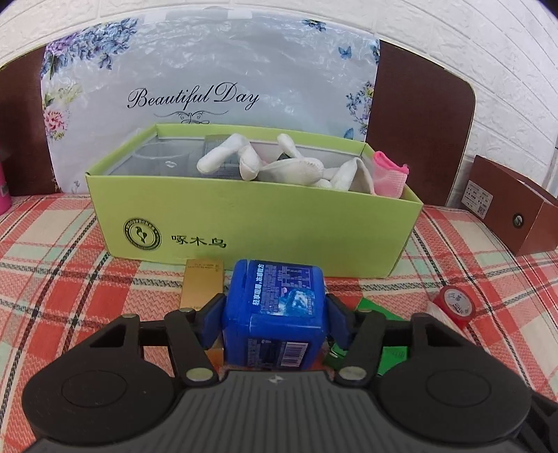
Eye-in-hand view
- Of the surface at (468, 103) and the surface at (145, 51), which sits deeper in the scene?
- the surface at (468, 103)
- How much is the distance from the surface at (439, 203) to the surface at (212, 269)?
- ~42.7 cm
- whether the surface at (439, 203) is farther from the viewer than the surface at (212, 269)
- yep
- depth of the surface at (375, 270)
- ~23.2 cm
